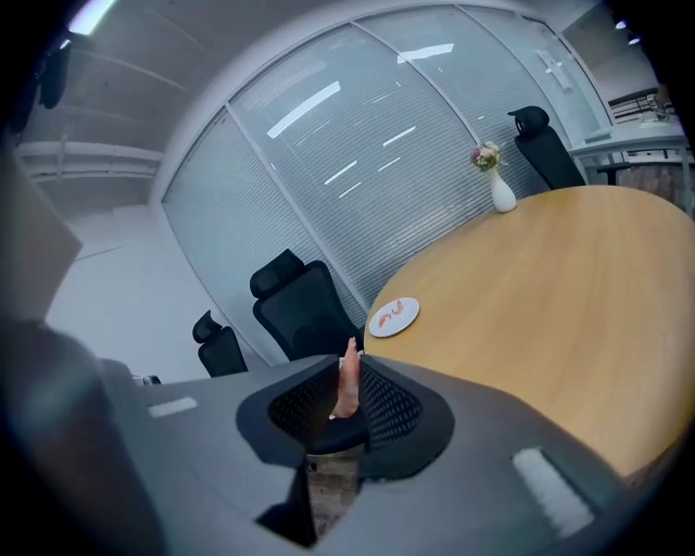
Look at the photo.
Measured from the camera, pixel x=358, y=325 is 41.5 inches away.
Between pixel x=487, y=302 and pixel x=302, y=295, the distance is 32.4 inches.
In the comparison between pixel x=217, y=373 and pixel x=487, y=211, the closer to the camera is pixel x=487, y=211.
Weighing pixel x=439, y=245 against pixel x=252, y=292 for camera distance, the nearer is pixel x=439, y=245.
